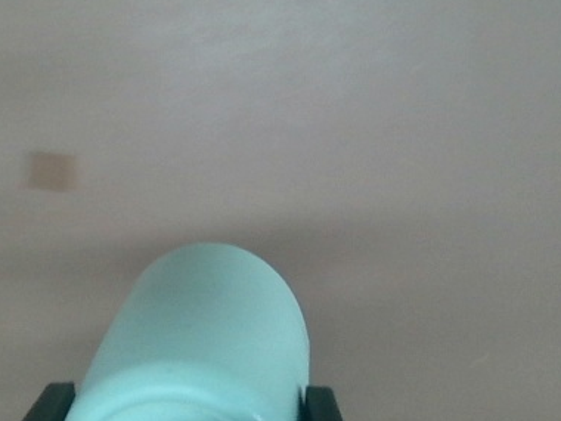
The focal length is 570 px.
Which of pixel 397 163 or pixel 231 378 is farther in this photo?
pixel 397 163

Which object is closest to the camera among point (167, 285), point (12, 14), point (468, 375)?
point (167, 285)

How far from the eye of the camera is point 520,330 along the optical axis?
1.241 feet

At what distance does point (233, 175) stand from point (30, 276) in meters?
0.148

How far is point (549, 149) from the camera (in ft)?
1.190

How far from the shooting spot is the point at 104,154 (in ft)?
1.144

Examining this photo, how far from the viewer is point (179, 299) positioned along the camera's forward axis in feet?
0.517

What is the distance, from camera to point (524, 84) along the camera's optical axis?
1.169 feet

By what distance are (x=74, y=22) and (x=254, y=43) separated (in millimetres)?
110

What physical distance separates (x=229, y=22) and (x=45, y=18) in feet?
0.370

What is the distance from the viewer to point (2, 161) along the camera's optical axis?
13.61 inches

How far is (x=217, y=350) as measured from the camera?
133mm

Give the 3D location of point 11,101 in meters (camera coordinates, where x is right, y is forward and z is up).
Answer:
(-0.168, 0.341, 0.068)

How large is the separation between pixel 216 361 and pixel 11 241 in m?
0.275

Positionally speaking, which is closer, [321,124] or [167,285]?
[167,285]

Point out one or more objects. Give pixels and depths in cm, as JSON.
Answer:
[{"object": "pale green cup", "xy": [191, 402], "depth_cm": 12.0}]

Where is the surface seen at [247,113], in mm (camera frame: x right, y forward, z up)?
(-21, 350, 60)

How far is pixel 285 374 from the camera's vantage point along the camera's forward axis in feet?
0.467
